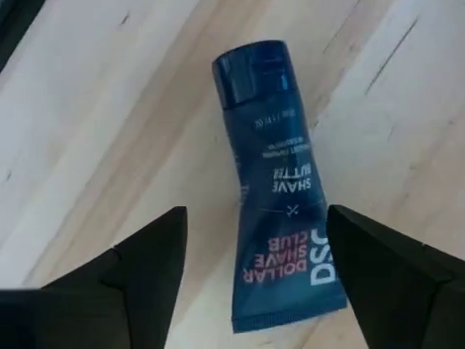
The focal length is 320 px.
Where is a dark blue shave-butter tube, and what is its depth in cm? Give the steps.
Location: (277, 190)
Edge pixels: (228, 51), (293, 323)
Size in pixels = √((293 - 228)² + (323 - 51)²) = 280 px
True size ≈ 9.5 cm
Distance from the camera = focal length × true size / size in pixels = 320 × 9.5 / 280 = 10.9 cm
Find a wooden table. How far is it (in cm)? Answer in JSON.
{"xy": [433, 101], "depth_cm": 12.6}
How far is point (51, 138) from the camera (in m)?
0.150
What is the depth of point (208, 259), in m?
0.135
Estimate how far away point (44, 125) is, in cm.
15.1
